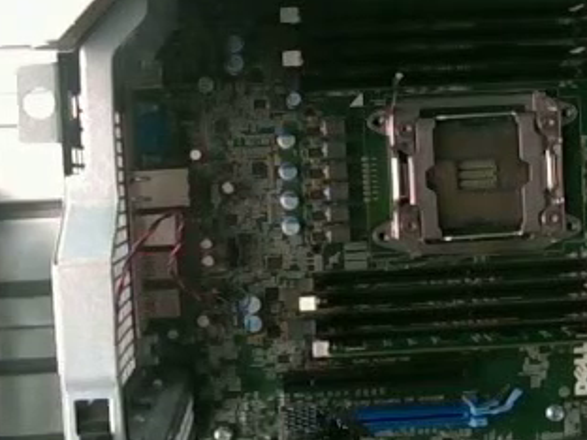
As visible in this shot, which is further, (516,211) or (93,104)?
(516,211)

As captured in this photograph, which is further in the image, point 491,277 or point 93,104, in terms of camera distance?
point 491,277

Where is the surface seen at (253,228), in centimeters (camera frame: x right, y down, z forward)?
(-2.0, 0.4, 36.0)

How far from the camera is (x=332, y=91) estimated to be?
0.358 metres

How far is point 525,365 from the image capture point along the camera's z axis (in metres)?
0.369

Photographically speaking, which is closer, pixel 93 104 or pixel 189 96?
pixel 93 104

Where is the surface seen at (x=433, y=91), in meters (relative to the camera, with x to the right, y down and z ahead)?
(0.068, -0.063, 0.359)

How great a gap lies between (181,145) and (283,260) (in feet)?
0.242

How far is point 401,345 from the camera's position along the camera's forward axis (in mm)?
359

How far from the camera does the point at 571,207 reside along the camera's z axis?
1.200ft

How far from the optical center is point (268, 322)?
0.362m

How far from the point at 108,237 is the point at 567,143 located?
0.244 meters

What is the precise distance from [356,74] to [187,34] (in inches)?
3.28

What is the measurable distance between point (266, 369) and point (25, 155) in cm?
16.2

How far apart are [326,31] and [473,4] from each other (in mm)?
73

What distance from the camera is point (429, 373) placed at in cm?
36.5

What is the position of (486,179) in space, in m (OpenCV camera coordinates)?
(0.094, -0.020, 0.361)

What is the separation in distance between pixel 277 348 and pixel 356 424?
0.053m

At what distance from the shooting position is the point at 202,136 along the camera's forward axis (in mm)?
356

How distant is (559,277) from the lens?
36.4cm

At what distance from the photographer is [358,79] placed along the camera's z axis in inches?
14.03
